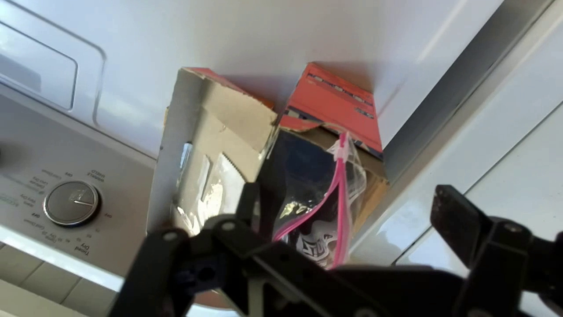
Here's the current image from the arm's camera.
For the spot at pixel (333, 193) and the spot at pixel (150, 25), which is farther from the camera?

the spot at pixel (150, 25)

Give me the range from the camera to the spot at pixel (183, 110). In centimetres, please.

about 31.3 centimetres

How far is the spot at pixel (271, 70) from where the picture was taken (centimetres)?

about 44.5 centimetres

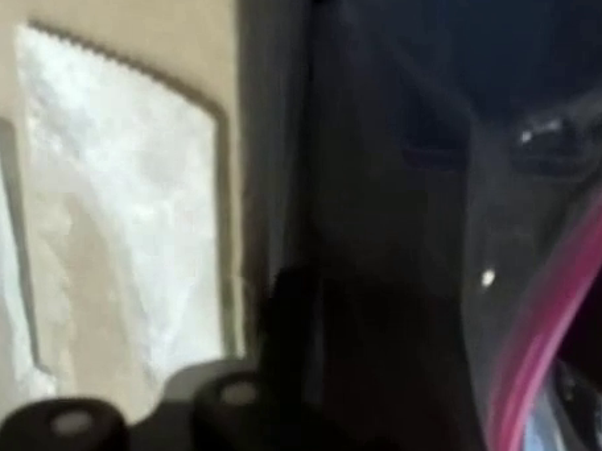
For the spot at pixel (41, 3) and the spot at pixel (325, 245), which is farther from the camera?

the spot at pixel (325, 245)

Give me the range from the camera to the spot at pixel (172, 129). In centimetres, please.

about 13.7 centimetres

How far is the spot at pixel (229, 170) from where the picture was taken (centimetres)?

about 13.3 centimetres

